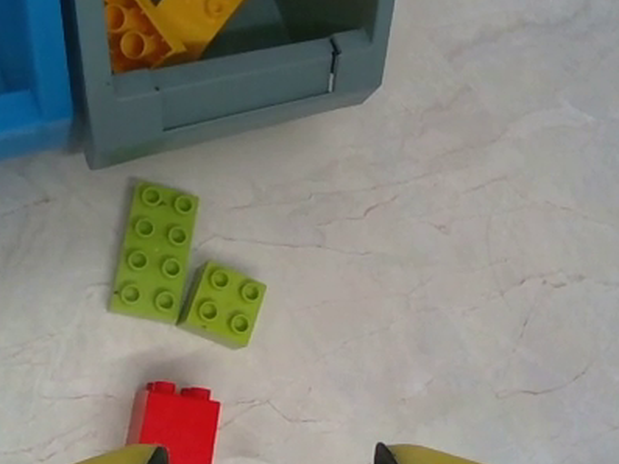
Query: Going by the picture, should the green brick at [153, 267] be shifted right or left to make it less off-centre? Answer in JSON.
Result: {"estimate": "right"}
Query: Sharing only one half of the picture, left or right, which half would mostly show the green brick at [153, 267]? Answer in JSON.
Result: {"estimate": "left"}
